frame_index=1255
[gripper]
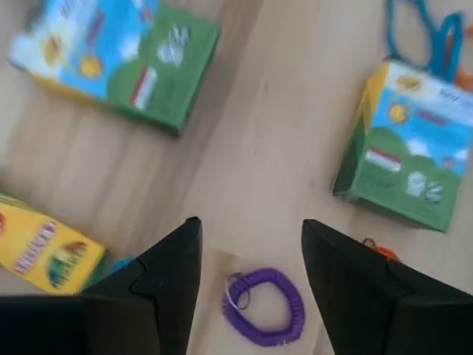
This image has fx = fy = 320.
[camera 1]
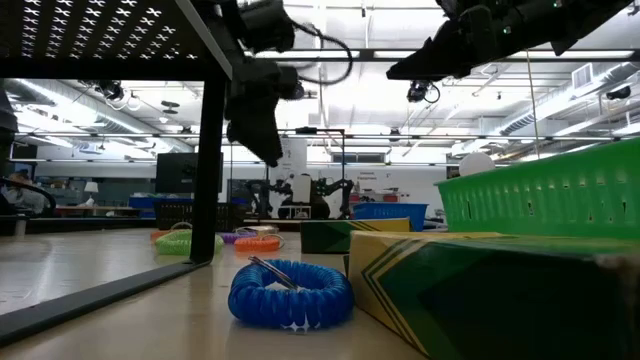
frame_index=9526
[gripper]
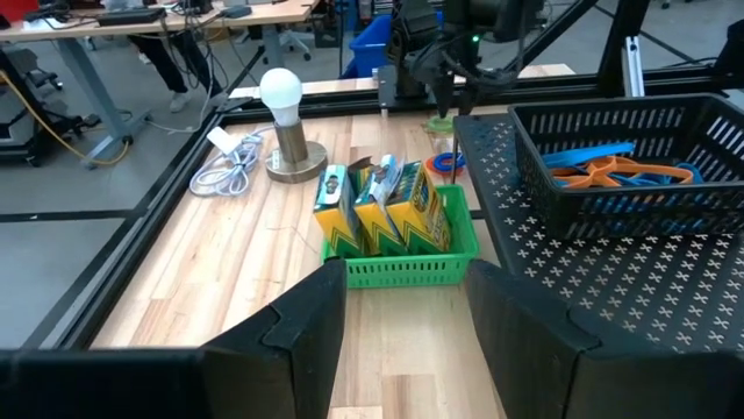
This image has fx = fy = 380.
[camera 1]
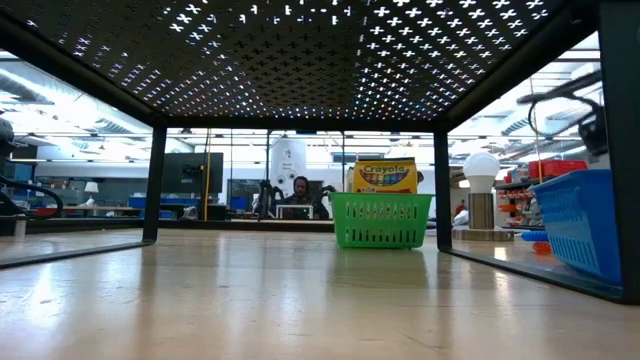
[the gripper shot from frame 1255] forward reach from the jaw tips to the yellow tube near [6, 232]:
6 centimeters
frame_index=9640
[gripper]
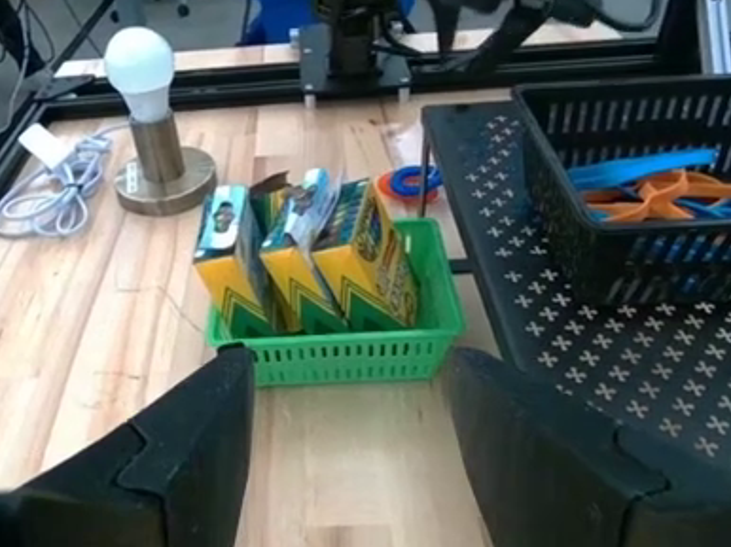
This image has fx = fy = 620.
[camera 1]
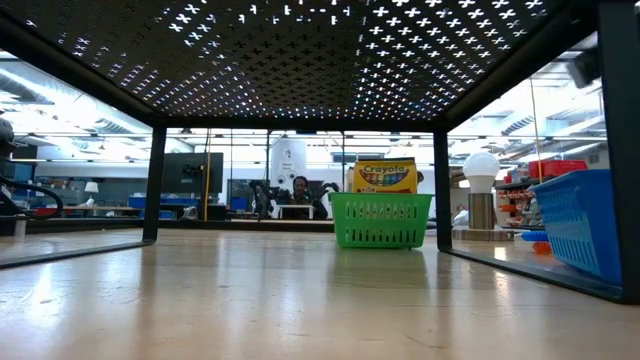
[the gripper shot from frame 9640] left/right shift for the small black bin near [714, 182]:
18 centimeters to the right
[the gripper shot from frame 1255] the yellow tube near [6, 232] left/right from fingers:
13 centimeters to the left
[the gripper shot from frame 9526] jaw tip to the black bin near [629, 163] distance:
25 centimeters
